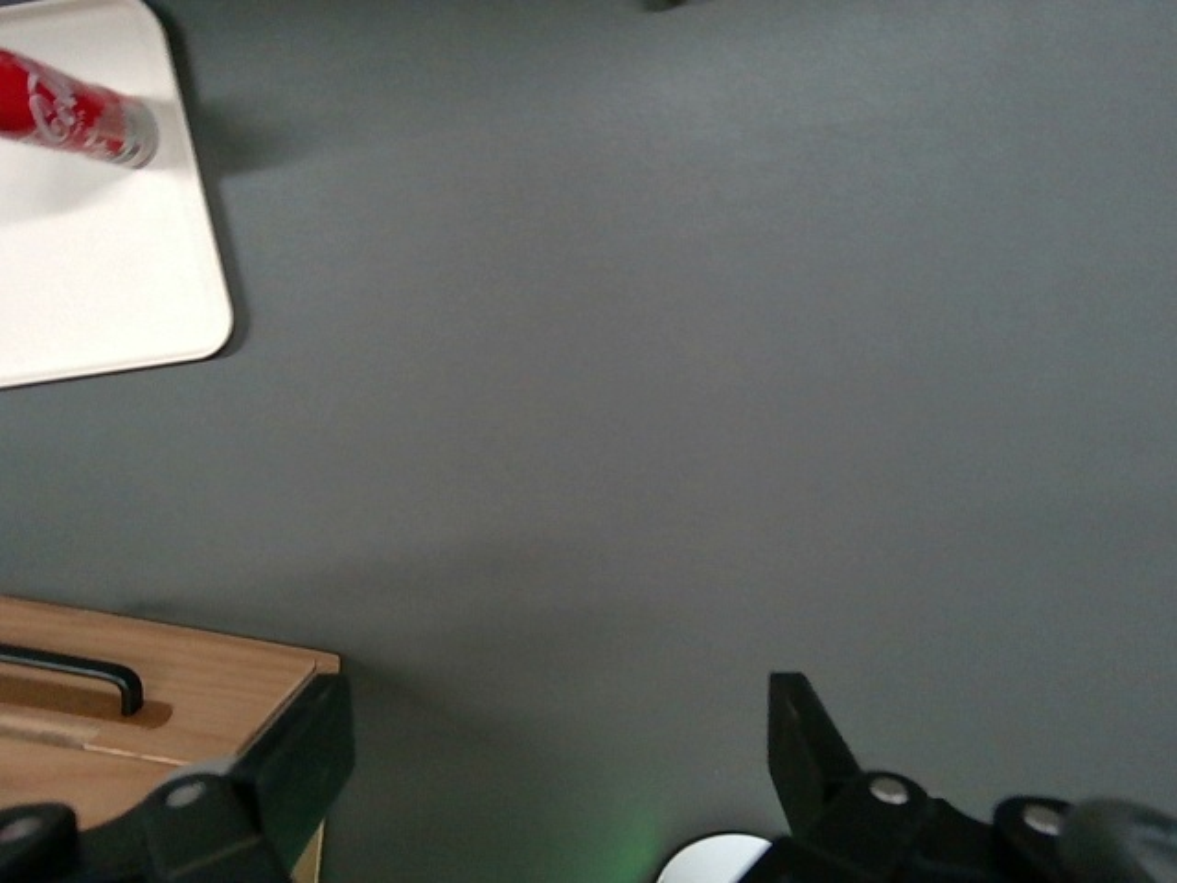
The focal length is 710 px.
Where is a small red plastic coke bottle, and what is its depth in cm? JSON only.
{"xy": [59, 111], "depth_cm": 41.7}
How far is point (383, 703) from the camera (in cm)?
61.4
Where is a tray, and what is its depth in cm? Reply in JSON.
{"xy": [113, 286], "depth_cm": 53.8}
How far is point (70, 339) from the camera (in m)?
0.547
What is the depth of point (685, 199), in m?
0.520
